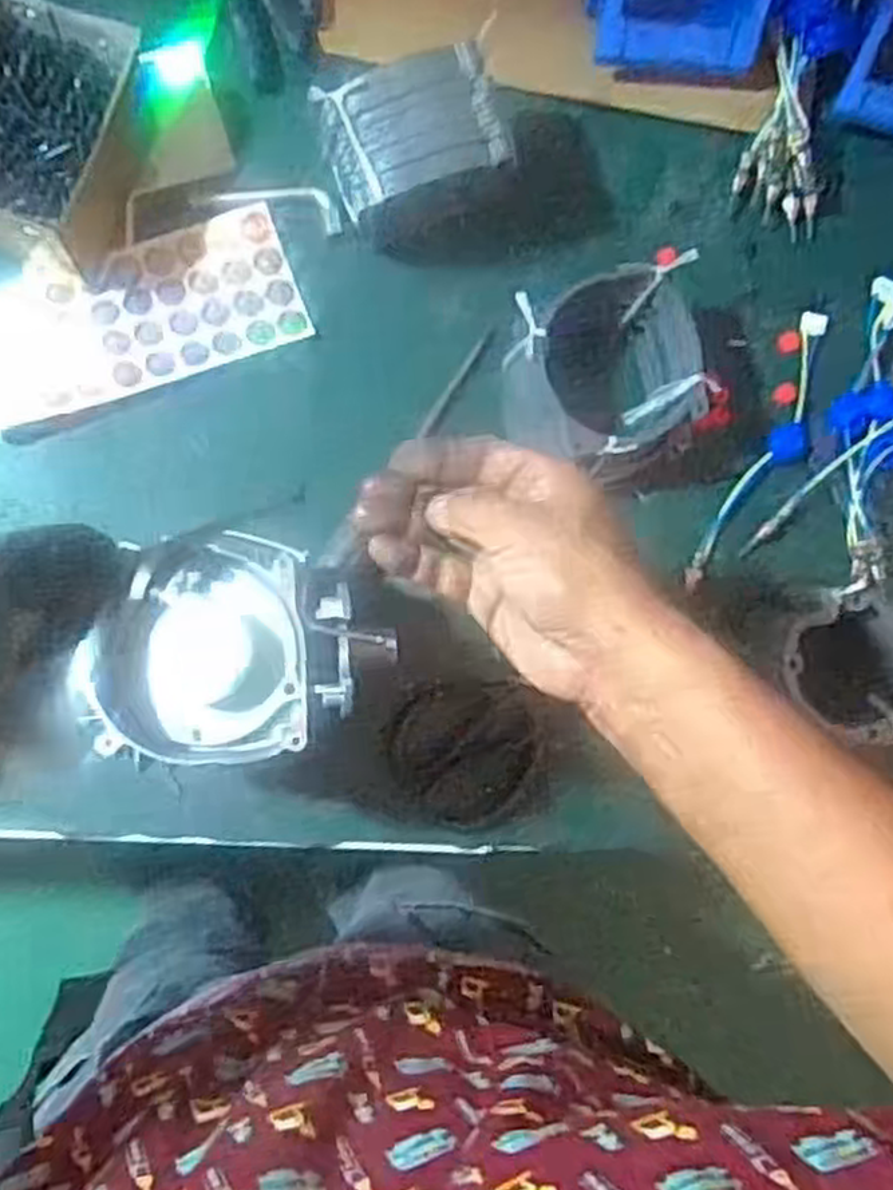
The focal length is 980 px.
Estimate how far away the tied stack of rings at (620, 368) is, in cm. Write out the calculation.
Endpoints: (620, 266), (618, 484)
Physical size ≈ 15.1 cm
Apparent size = √((620 - 618)² + (484 - 266)²) = 218 px
Distance = focal length × physical size / apparent size = 980 × 15.1 / 218 = 67.9 cm
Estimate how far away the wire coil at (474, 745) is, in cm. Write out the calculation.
Endpoints: (381, 753), (547, 753)
Physical size ≈ 12.0 cm
Apparent size = 547 - 381 = 166 px
Distance = focal length × physical size / apparent size = 980 × 12.0 / 166 = 70.8 cm
